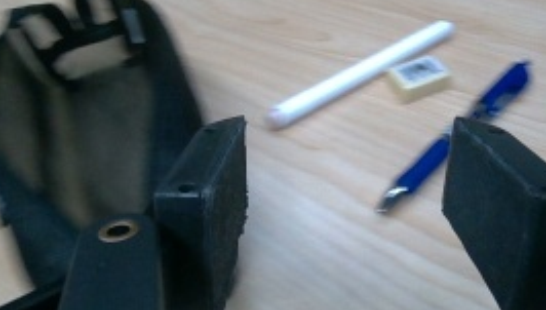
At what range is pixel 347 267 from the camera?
0.665ft

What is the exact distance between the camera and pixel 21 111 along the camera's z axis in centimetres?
23.6

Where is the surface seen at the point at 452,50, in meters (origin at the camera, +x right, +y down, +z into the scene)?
(0.122, -0.071, 0.292)

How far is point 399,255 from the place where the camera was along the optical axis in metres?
0.20

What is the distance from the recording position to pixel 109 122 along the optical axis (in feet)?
0.92

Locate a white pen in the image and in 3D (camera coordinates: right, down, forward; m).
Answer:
(362, 74), at (0.056, -0.050, 0.272)

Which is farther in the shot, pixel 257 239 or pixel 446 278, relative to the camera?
pixel 257 239

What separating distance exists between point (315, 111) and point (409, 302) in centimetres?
12.4

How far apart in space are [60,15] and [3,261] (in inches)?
5.70

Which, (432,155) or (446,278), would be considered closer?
(446,278)

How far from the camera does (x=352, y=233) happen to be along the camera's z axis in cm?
21.3

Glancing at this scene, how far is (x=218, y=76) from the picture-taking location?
30.0 cm

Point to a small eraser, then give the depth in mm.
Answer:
(421, 79), 260 mm

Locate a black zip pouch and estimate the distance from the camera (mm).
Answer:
(74, 124), 285 mm

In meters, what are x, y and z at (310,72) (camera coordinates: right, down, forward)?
(0.025, -0.055, 0.293)

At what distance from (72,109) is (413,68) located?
0.712 feet

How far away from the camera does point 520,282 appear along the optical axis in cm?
7.3

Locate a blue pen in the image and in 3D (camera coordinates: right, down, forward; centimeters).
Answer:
[423,167], at (7.6, 0.6, 22.2)

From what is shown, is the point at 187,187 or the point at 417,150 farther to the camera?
the point at 417,150

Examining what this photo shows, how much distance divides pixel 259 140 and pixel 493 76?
15.3 centimetres

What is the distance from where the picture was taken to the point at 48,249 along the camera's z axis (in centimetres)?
14.2
